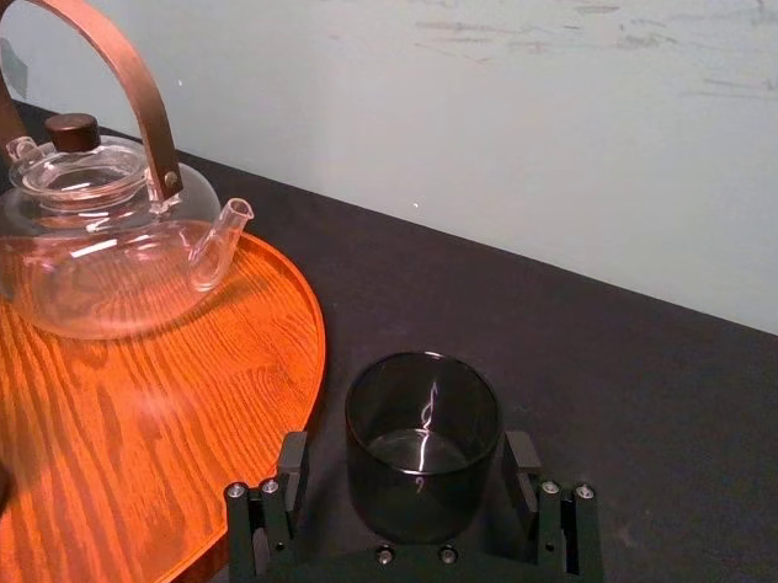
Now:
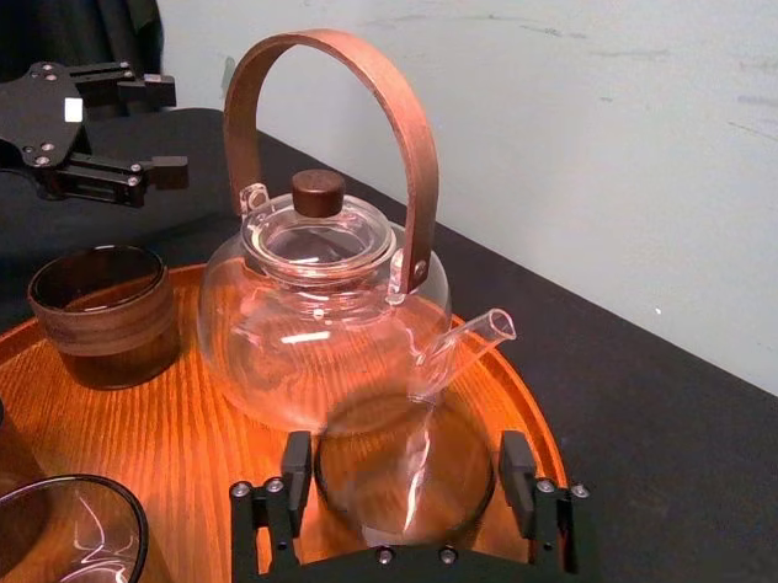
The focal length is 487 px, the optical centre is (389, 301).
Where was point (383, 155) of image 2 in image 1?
[178, 118]
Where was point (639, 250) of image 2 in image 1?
[390, 157]
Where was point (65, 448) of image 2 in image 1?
out of view
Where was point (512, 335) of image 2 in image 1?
[250, 214]
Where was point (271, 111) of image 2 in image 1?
[61, 92]
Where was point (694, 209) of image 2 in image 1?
[415, 116]
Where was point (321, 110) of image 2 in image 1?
[111, 83]
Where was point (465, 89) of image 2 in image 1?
[229, 43]
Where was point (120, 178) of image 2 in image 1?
out of view
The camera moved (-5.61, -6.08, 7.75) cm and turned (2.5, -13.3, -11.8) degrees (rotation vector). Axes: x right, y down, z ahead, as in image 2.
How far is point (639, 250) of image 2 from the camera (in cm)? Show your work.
Same point in image 1: (390, 157)
Lens distortion: small
Without the rotation = (390, 157) rotated by (-2.5, 13.3, 11.8) degrees = (532, 190)
Disparity in x = 532 - 639 = -107 px
Pixels from centre = 532 - 389 = 143 px
Depth = (focal length · move right - pixels from centre · move ahead) / disparity = (487 · (-5.61) - 143 · 7.75) / (-107) = (-2732.07 - 1108.25) / (-107) = -3840.32 / (-107) = 35.9 cm
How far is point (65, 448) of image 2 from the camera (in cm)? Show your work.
Same point in image 1: out of view, so can't triangulate
Estimated depth ≈ 24.9 cm
